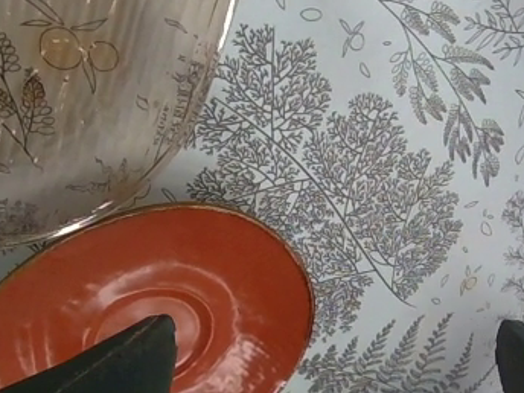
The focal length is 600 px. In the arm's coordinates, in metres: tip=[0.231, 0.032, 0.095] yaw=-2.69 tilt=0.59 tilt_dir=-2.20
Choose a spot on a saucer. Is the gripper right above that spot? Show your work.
Saucer: pixel (201, 264)
Going straight down, the gripper lands at: (237, 217)
Offset right in the image ≈ -0.013 m
Offset up in the image ≈ -0.016 m
Image right, in the arm's axes = (cos(yaw), sin(yaw)) = (cos(-2.69), sin(-2.69)) = (-0.900, -0.436)
Image up, in the arm's axes = (-sin(yaw), cos(yaw)) = (0.436, -0.900)
Move = offset right × image right + offset up × image up = -0.013 × (-0.900, -0.436) + (-0.016) × (0.436, -0.900) = (0.005, 0.020) m
Goal = tip + move = (0.231, 0.032) + (0.005, 0.020) = (0.236, 0.052) m
Length of the move = √(0.005² + 0.020²) = 0.021 m
Lined up (within 0.02 m)? 0.021 ≥ 0.02, so no
